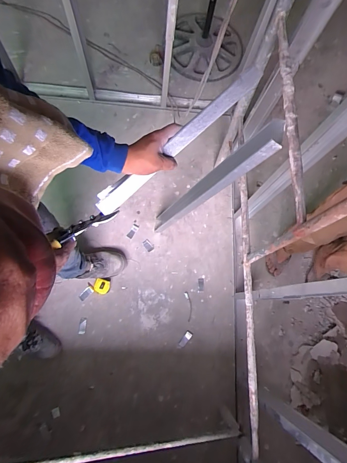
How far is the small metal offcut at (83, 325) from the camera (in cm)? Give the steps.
Opposite edges: (83, 318), (81, 334)
Actual size ≈ 8.4 cm
Apparent size = √((83 - 81)² + (334 - 318)²) = 16 px
Focal length ≈ 290 px
Distance from the camera = focal length · actual size / apparent size = 290 · 8.4 / 16 = 152.2 cm
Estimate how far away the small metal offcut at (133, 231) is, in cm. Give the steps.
Opposite edges: (137, 224), (128, 238)
Actual size ≈ 8.4 cm
Apparent size = √((137 - 128)² + (238 - 224)²) = 17 px
Distance from the camera = focal length · actual size / apparent size = 290 · 8.4 / 17 = 143.3 cm
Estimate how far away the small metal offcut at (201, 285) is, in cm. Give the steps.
Opposite edges: (200, 277), (201, 291)
Actual size ≈ 7.0 cm
Apparent size = √((201 - 200)² + (291 - 277)²) = 14 px
Distance from the camera = focal length · actual size / apparent size = 290 · 7.0 / 14 = 145.0 cm
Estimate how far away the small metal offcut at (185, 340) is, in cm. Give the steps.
Opposite edges: (191, 331), (179, 348)
Actual size ≈ 9.8 cm
Apparent size = √((191 - 179)² + (348 - 331)²) = 21 px
Distance from the camera = focal length · actual size / apparent size = 290 · 9.8 / 21 = 135.3 cm
